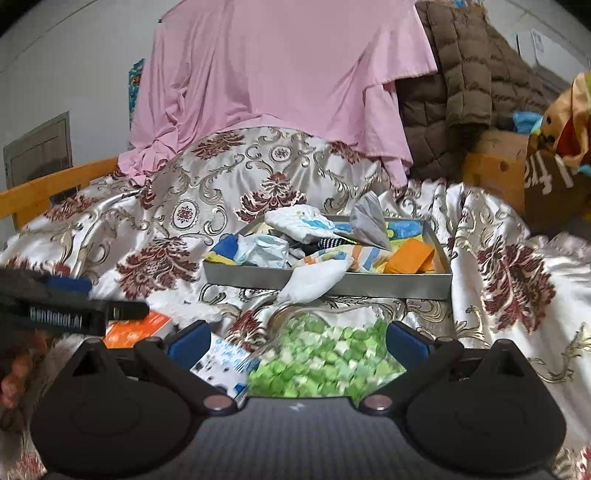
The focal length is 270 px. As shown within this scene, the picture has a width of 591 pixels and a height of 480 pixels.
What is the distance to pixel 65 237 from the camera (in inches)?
12.69

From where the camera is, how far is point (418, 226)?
50.8 centimetres

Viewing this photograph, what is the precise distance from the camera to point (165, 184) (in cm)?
62.5

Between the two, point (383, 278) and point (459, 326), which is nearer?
point (459, 326)

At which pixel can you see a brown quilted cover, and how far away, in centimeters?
(462, 85), 49.5 centimeters

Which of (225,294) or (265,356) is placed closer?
(265,356)

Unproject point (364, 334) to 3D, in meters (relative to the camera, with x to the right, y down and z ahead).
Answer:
(0.057, 0.068, 0.230)

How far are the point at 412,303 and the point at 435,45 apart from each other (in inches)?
30.02

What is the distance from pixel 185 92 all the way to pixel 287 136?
61.0 cm

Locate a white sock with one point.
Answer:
[314,281]

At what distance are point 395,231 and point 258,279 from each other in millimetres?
294

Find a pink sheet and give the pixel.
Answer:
[281,74]

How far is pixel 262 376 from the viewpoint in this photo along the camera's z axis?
202 millimetres

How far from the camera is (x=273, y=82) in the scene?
35.68 inches

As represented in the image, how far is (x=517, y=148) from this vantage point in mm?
433

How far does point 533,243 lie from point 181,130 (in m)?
1.147

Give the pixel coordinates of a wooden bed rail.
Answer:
(55, 185)

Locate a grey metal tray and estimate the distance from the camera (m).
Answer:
[369,286], 0.328 m

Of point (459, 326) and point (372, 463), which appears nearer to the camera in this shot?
point (372, 463)

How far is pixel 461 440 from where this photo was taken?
1.48 inches

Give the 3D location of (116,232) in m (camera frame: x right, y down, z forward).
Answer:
(-0.337, -0.045, 0.423)

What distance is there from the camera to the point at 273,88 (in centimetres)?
91.3
